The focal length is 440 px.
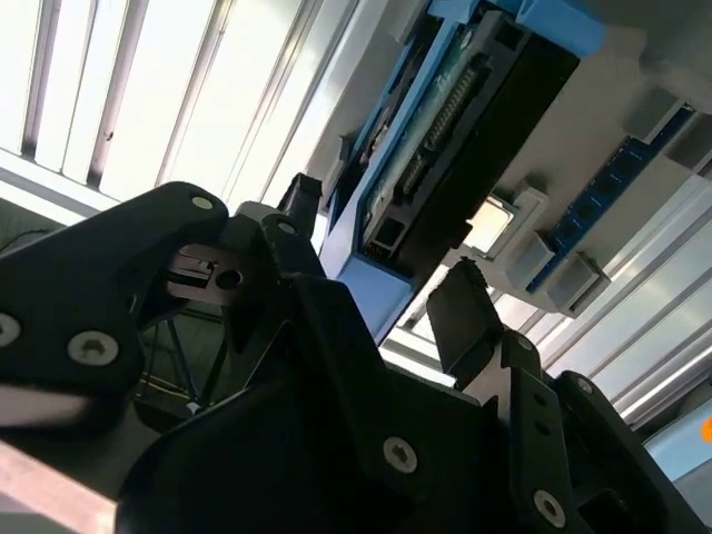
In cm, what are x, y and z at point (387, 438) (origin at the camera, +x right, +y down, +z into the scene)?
(0.5, 2.6, 6.6)

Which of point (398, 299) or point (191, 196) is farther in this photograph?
point (398, 299)

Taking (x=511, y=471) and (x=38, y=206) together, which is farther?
(x=38, y=206)

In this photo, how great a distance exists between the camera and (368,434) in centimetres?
6.5

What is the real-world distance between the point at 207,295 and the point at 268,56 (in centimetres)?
18.8

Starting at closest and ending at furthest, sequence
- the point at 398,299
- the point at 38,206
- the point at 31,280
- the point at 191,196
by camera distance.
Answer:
the point at 31,280, the point at 191,196, the point at 398,299, the point at 38,206

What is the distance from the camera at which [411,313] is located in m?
0.335

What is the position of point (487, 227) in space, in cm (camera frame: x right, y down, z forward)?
(8.3, -2.3, 27.3)

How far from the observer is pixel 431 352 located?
355 mm

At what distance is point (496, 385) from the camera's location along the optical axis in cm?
10.0

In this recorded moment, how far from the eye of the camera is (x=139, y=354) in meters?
0.063

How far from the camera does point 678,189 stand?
0.277 metres

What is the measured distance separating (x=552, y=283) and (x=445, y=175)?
22.2 centimetres

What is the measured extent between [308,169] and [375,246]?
15.9cm

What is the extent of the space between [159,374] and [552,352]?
1389 mm

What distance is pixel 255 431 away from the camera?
65mm

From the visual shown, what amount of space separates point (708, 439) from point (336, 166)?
1.200ft

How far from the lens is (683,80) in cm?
11.0

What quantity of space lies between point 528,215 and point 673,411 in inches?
9.65

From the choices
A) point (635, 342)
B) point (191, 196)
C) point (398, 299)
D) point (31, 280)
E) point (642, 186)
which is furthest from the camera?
point (635, 342)

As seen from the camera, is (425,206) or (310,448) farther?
(425,206)

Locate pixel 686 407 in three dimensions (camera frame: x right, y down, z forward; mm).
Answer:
(273, 117, 357)

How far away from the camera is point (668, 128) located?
0.228m
